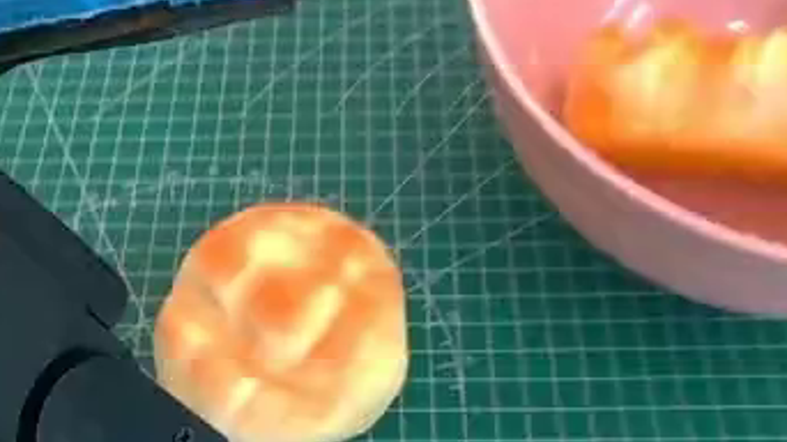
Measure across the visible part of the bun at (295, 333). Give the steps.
Physical span ≈ 7.5 cm
Endpoints: (194, 242), (384, 413)
Apparent span = √((384 − 194)² + (413 − 242)²) = 256 px
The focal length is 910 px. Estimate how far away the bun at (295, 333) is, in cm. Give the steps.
Distance from the camera = focal length × physical span ÷ apparent span = 910 × 7.5 ÷ 256 = 26.7 cm
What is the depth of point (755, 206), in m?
0.300
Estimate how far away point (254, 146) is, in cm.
34.1
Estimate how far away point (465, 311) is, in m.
0.298
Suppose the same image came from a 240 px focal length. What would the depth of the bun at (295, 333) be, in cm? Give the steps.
Distance from the camera = focal length × physical span ÷ apparent span = 240 × 7.5 ÷ 256 = 7.0 cm
